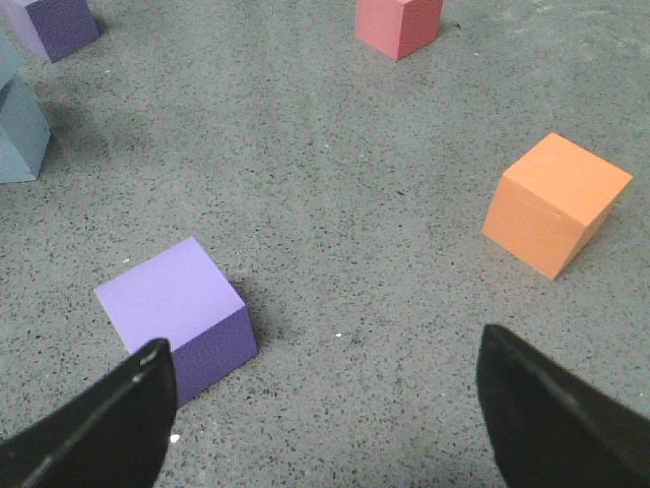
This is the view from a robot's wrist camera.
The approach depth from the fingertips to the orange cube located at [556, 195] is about 205 mm.
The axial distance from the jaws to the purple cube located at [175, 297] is 144 mm.
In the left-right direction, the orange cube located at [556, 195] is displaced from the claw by 141 mm right.
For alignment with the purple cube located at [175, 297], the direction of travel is left.
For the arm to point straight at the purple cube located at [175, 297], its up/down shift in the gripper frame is 58 mm down.
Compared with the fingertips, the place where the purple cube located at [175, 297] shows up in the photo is higher.
